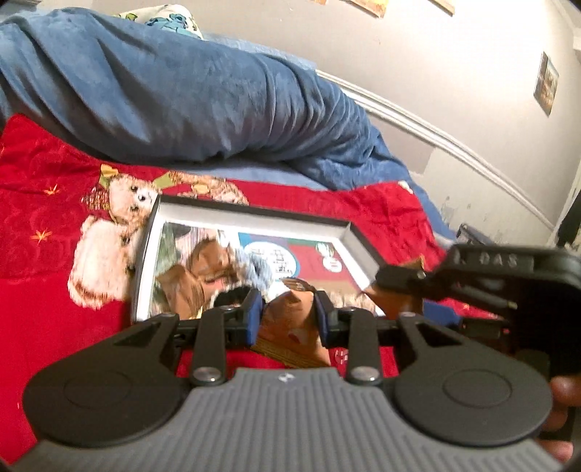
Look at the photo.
Estimate depth: the spot at pixel column 290, row 320. [cm] -> 12.9 cm
In the actual world, the black shallow cardboard box at pixel column 143, row 261 is how far from the spot at pixel column 290, row 320? [cm] -> 18.9 cm
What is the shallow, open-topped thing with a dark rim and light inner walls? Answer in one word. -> Box
What's the z-distance of the black shallow cardboard box at pixel column 143, row 261 from the camera? [cm] -> 24.7 cm
How far does the camera sit from point column 142, row 380? [cm] -> 5.2 cm
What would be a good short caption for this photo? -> A black gripper at an open box of small items on a red teddy bear cloth.
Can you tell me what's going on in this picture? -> A dark gripper reaches toward an open box holding several items, including shiny brown ones, on a red fabric printed with teddy bears, with bunched-up blue cloth behind it.
